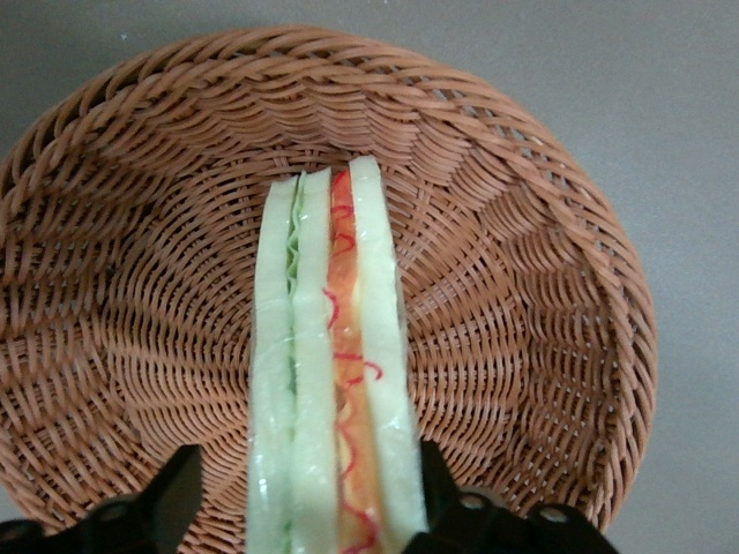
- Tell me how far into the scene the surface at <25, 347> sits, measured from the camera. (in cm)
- about 20.1 centimetres
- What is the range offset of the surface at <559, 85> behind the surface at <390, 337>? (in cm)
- about 6.0 centimetres
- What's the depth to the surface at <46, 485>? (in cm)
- about 21.5 centimetres
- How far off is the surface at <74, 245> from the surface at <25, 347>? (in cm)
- about 5.3 centimetres
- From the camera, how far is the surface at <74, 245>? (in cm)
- about 19.6 centimetres
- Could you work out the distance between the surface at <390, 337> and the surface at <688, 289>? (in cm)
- about 17.6 centimetres
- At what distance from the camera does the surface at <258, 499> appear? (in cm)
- about 12.4 centimetres
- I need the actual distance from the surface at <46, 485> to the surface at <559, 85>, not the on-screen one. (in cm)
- about 30.4 centimetres
